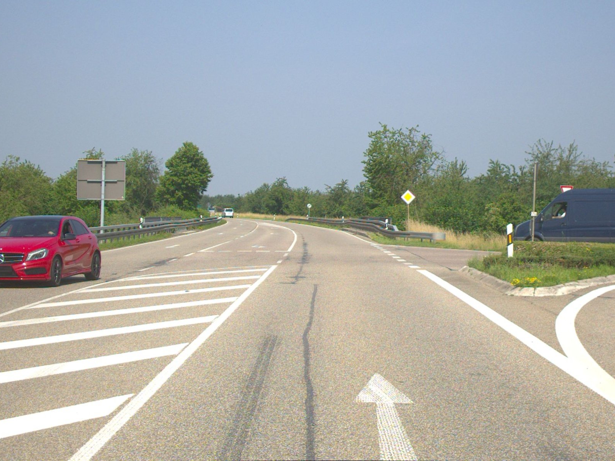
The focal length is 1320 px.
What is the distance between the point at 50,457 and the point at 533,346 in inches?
330

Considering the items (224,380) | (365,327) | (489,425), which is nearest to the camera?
(489,425)

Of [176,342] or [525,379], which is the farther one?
[176,342]

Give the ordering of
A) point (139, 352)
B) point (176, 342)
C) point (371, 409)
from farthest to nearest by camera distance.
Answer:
point (176, 342) → point (139, 352) → point (371, 409)

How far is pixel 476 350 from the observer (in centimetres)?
1508

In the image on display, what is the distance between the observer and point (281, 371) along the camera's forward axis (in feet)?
42.3

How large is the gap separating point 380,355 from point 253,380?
264 centimetres

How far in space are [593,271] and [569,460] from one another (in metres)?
19.9

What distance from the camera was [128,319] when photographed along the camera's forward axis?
18.7 metres

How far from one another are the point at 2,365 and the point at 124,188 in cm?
5496

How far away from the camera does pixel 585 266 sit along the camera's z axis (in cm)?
2778

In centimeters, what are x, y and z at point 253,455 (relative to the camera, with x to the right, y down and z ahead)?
(-35, 145, 854)

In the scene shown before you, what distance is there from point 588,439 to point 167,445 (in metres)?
2.97

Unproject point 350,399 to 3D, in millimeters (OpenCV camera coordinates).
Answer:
(360, 1404, 10992)

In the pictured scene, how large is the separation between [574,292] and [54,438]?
16.6 m

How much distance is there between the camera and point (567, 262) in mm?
28162

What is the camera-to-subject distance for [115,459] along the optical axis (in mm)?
8250

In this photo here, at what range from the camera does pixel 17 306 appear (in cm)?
2139

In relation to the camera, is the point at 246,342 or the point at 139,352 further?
the point at 246,342

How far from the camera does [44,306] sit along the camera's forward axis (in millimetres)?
21263

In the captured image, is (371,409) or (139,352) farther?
(139,352)

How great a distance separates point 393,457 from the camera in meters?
8.49

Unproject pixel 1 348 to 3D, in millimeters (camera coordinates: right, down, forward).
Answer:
(-3402, 1302, 14692)
